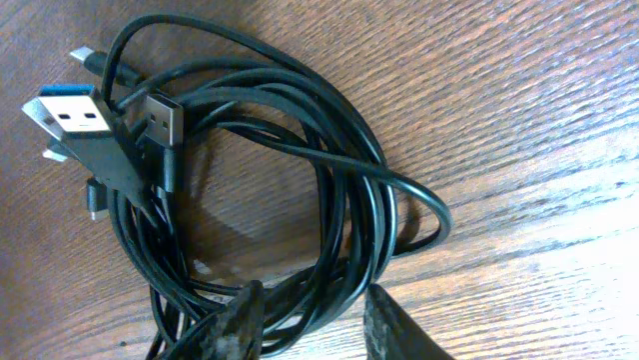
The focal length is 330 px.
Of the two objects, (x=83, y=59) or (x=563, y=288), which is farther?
(x=83, y=59)

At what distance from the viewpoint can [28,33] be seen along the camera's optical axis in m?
0.15

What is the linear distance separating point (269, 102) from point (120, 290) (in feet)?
0.43

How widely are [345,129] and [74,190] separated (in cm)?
14.4

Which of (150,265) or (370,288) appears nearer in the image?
(370,288)

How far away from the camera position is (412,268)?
109 millimetres

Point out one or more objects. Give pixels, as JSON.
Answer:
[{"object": "cables", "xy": [148, 251]}]

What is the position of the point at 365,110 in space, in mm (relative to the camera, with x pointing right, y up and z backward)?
(16, 22, -104)

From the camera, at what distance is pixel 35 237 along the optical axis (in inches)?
6.95

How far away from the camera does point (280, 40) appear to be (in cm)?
10.8

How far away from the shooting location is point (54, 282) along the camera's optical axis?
0.18m

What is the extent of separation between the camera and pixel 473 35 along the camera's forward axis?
9.0 centimetres

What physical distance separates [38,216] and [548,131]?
0.23m

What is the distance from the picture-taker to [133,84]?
0.13 m

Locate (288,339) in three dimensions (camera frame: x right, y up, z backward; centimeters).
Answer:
(-1.0, -5.9, -11.8)

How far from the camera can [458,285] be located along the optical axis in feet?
0.35

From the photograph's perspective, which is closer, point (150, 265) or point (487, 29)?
point (487, 29)
